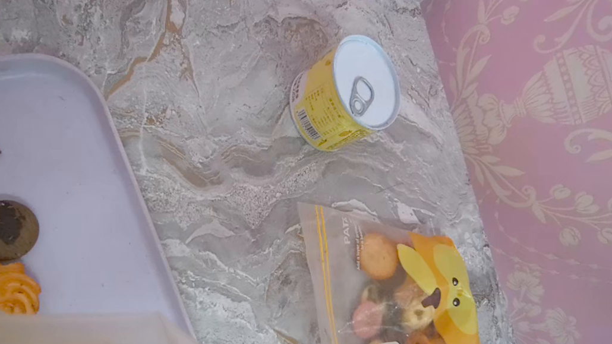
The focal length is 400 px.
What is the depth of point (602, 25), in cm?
42.9
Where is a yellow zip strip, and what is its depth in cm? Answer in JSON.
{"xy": [324, 246], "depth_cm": 34.6}
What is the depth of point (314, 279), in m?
0.339
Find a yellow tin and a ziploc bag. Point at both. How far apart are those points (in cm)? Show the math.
Yellow tin: pixel (344, 95), depth ≈ 31.1 cm
Ziploc bag: pixel (395, 306), depth ≈ 35.8 cm
Gap across the image ≈ 17.1 cm
Depth gap = 35.8 − 31.1 = 4.7 cm
Total distance = √(gap across the image² + depth gap²) = √(17.1² + 4.7²) = 17.7 cm
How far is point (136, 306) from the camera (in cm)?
25.6
